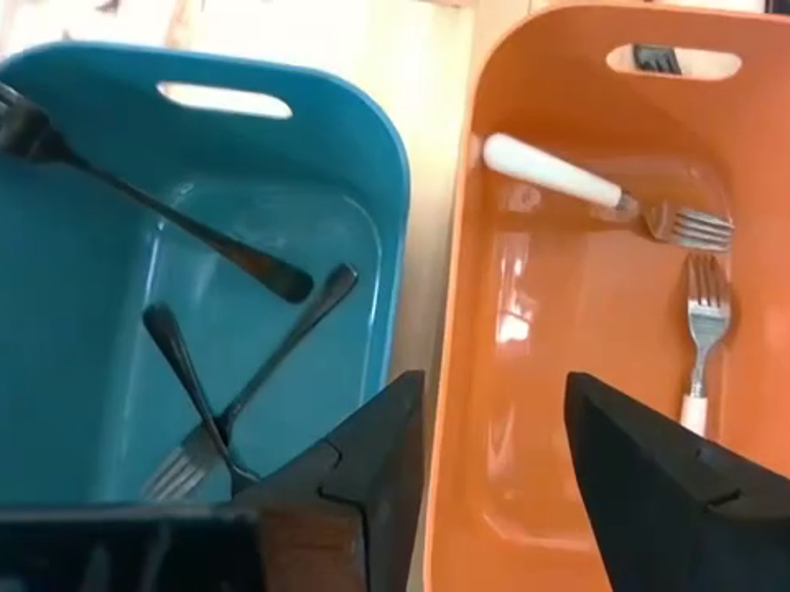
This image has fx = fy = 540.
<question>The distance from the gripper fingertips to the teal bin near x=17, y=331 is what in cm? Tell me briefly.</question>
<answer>Around 25.4 cm, I'd say.</answer>
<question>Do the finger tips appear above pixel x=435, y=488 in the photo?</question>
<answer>Yes.</answer>
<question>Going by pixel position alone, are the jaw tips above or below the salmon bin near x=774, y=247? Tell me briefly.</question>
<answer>The jaw tips appear below the salmon bin near x=774, y=247 in the photo.</answer>
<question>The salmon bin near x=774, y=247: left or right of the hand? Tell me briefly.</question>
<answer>Should be right.</answer>
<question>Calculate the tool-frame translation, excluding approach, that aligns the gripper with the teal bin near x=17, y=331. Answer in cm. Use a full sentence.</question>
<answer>It's 21.4 cm to the left and 4.3 cm down in the gripper's frame.</answer>
